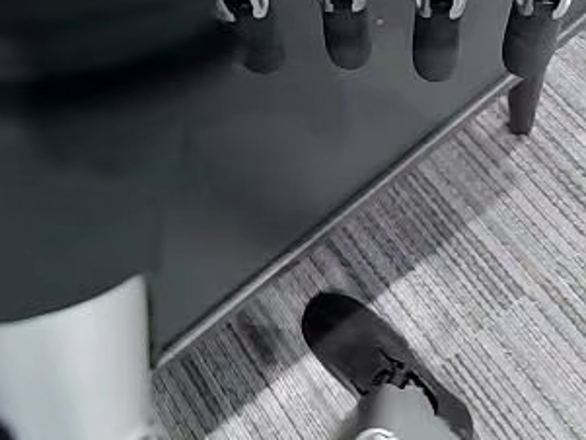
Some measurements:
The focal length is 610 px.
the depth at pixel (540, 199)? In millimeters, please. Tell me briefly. Along the camera's viewing axis, pixel (540, 199) is 571 mm out.
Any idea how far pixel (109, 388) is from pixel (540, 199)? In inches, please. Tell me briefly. The 3D distance between pixel (109, 388) and pixel (540, 199) comes to 21.9 in.
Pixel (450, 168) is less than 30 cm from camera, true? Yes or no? No
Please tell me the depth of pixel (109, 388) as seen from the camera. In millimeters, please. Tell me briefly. Pixel (109, 388) is at a depth of 82 mm.
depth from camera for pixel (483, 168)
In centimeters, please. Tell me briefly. The camera sees pixel (483, 168) at a depth of 59.7 cm.
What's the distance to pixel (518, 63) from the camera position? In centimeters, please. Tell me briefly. The depth of pixel (518, 63) is 17.1 cm.
